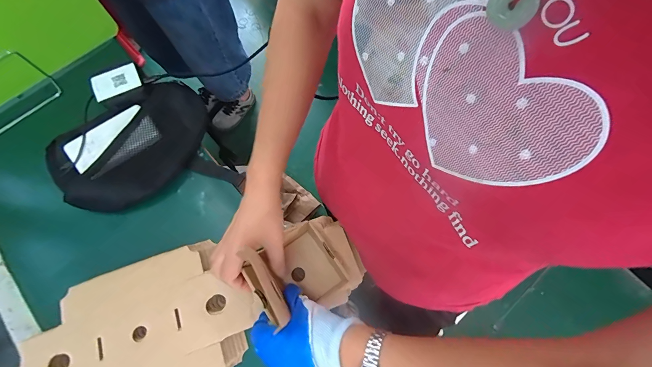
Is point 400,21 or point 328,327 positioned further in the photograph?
point 328,327

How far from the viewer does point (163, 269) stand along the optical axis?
0.44 metres

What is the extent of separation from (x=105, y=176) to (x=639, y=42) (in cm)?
63.7

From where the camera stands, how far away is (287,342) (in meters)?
0.33

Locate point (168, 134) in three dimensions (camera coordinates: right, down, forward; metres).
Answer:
(-0.280, -0.088, 0.536)

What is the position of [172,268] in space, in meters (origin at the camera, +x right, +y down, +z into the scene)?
(-0.226, 0.125, 0.444)

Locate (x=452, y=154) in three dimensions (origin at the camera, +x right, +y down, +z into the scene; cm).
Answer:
(8.2, -1.9, 19.5)

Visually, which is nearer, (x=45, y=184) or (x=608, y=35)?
(x=608, y=35)

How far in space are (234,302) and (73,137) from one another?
1.323 feet

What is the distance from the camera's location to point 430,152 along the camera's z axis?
0.21 m

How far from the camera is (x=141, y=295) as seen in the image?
43.8 centimetres

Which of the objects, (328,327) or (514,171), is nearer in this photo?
(514,171)

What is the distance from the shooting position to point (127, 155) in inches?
20.74

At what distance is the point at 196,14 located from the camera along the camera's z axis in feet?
2.67

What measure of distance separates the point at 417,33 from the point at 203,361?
0.46m

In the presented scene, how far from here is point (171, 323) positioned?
1.392 ft

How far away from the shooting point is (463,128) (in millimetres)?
184

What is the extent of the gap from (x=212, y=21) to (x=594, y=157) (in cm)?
95.7

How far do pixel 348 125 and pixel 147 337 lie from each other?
405mm

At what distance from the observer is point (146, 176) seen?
0.50 metres

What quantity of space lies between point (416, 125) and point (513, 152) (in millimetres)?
63

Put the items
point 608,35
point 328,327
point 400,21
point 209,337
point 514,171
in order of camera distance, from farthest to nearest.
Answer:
point 209,337
point 328,327
point 400,21
point 514,171
point 608,35

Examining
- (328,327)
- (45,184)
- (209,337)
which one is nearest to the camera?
(328,327)
